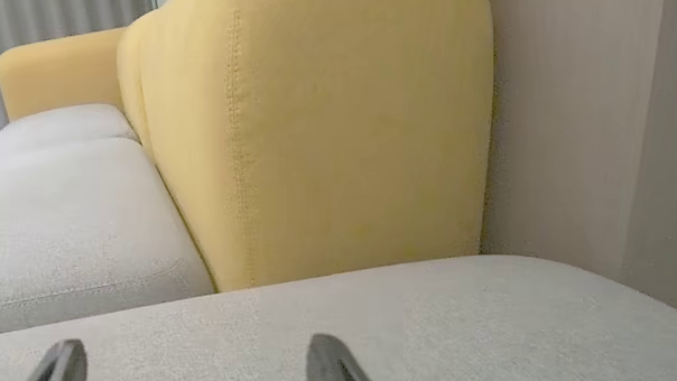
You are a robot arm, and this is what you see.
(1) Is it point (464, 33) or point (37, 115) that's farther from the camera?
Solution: Point (37, 115)
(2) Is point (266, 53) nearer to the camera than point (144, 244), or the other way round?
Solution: Point (266, 53)
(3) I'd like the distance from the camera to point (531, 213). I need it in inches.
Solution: Approx. 26.2 inches
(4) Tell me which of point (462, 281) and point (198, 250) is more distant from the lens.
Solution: Point (198, 250)
